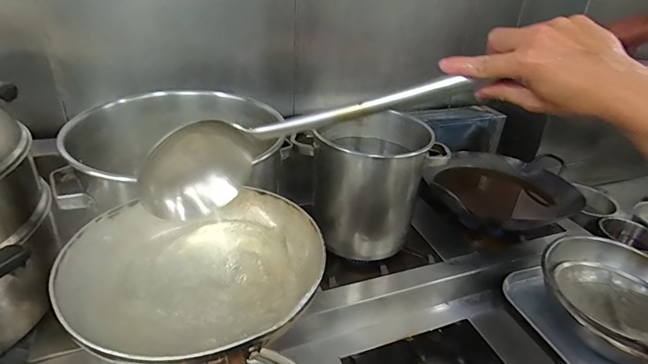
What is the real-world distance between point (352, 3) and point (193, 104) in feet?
1.76

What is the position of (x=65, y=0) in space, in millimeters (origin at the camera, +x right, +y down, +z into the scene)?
(-542, -381, 809)

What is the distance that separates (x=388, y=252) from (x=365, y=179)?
0.20 m

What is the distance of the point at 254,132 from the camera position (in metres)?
0.44

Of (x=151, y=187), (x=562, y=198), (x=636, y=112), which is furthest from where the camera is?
(x=562, y=198)

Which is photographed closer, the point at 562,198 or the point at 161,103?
the point at 161,103

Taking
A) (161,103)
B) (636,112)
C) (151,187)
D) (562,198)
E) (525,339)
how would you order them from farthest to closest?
1. (562,198)
2. (525,339)
3. (161,103)
4. (151,187)
5. (636,112)

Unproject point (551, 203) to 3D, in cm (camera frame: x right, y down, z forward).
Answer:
(65.7, 6.2, 111.7)

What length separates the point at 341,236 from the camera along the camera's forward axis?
33.03 inches

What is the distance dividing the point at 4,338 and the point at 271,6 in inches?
34.02

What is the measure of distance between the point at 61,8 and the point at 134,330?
2.474ft

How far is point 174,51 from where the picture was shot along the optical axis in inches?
36.97

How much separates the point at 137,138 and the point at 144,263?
1.061 feet

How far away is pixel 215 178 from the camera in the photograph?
45.7 centimetres

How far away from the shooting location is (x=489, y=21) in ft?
4.00

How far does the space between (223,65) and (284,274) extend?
2.249 feet

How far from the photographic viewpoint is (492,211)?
1.39 metres

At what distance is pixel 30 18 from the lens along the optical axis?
2.662 ft

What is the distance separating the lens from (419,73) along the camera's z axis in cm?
115.7

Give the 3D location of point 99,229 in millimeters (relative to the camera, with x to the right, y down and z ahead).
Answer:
(-267, 56, 464)

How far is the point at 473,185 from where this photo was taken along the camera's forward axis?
4.365ft

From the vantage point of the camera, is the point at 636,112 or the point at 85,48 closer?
the point at 636,112

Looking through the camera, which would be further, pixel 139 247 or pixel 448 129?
pixel 448 129
